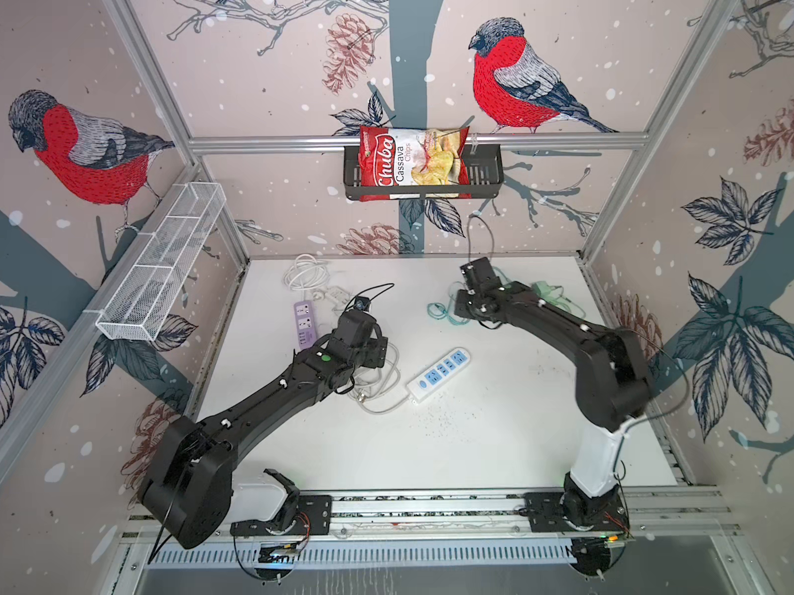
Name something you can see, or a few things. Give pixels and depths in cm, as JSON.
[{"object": "white coiled charger cable", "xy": [312, 273], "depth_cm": 119.5}, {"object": "red cassava chips bag", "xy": [388, 155], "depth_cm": 90.9}]
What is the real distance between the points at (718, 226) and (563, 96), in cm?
46.0
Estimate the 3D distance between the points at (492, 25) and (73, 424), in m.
1.150
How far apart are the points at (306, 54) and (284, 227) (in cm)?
53.1
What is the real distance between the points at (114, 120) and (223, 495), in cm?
76.6
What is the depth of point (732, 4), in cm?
73.5
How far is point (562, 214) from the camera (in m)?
1.179
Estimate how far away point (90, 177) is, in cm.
68.6
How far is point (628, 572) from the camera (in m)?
0.690
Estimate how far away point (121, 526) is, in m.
0.728
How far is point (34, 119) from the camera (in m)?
0.582
